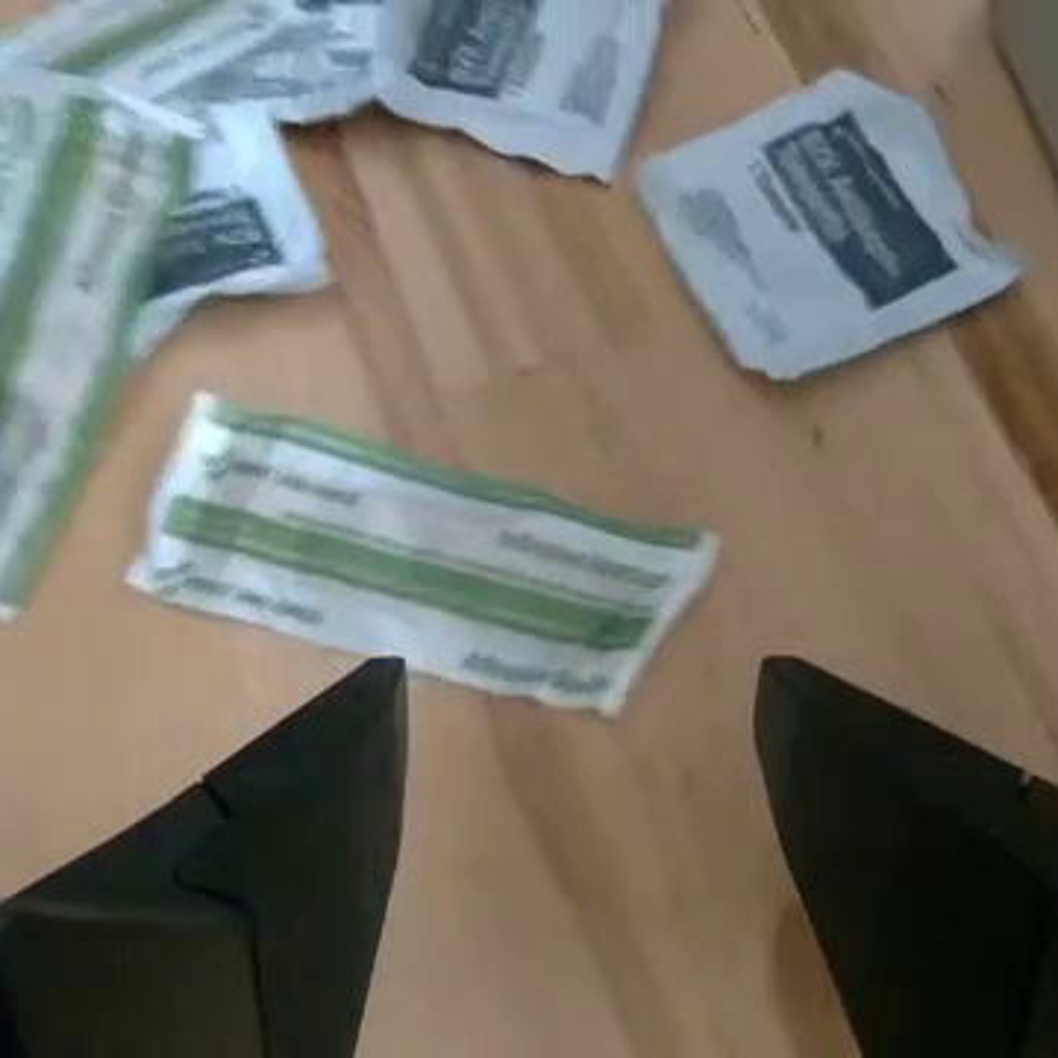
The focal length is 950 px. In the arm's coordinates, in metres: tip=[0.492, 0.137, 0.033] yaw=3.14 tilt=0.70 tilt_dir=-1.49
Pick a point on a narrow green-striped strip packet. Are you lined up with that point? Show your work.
Narrow green-striped strip packet: pixel (424, 553)
Where the gripper would land if lowered straight down: (590, 731)
Error right in the image ≈ -0.025 m
Error up in the image ≈ 0.027 m
Image right, in the arm's axes = (cos(yaw), sin(yaw)) = (cos(3.14), sin(3.14)) = (-1.000, 0.002)
Image up, in the arm's axes = (-sin(yaw), cos(yaw)) = (-0.002, -1.000)
Move = error right · image right + error up · image up = -0.025 · (-1.000, 0.002) + 0.027 · (-0.002, -1.000) = (0.025, -0.027) m
Goal = tip + move = (0.492, 0.137) + (0.025, -0.027) = (0.517, 0.110) m
Distance to move = √(0.025² + (-0.027)²) = 0.037 m
Lined up (within 0.02 m)? 0.037 ≥ 0.02, so no
